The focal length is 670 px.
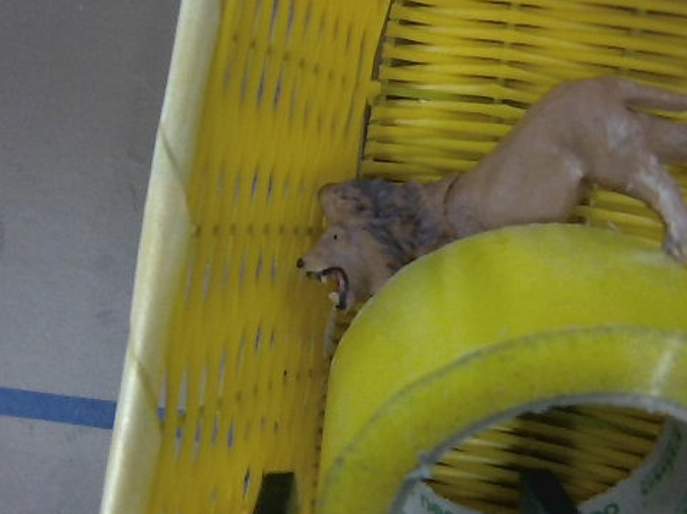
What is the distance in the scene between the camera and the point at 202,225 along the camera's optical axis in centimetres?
15.6

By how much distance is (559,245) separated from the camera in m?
0.152

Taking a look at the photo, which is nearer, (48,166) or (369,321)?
(369,321)

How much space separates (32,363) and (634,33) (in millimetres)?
219

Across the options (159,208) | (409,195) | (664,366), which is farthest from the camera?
(409,195)

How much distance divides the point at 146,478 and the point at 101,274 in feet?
0.298

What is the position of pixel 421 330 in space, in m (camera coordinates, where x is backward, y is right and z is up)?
(-0.139, 0.016, -0.015)

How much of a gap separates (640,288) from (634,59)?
8.5cm

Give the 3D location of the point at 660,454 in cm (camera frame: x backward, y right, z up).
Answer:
(-18.2, 8.8, -5.5)

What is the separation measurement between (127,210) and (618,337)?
162 millimetres

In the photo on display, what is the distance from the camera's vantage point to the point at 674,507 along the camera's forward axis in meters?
0.169

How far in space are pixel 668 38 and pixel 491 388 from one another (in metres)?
0.125

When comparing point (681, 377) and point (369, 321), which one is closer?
point (681, 377)

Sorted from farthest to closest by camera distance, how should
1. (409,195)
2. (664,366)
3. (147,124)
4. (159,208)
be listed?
(147,124)
(409,195)
(159,208)
(664,366)

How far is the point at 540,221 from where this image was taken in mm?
166

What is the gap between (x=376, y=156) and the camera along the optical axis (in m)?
0.201

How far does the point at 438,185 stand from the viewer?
0.176 m

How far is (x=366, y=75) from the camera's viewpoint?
0.638 feet

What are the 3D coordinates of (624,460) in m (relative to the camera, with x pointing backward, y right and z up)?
(-0.197, 0.084, -0.061)

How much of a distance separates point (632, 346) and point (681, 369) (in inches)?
0.40

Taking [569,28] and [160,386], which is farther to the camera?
[569,28]

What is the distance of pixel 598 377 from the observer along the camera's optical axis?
0.121 metres

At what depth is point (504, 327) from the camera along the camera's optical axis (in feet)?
0.416
